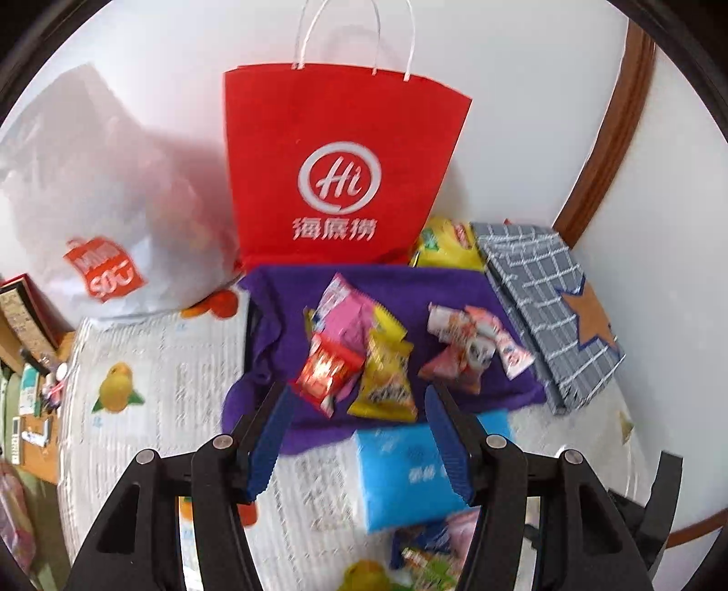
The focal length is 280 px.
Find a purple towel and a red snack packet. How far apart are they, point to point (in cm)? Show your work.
Purple towel: at (281, 292), depth ≈ 34.4 cm
Red snack packet: at (332, 364), depth ≈ 26.0 cm
Gap across the image ≈ 10.4 cm
Depth gap = 34.4 − 26.0 = 8.4 cm
Total distance = √(gap across the image² + depth gap²) = √(10.4² + 8.4²) = 13.4 cm
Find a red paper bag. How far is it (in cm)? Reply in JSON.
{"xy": [340, 154], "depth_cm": 23.9}
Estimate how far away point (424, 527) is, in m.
0.200
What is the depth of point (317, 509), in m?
0.213
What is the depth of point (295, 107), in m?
0.189
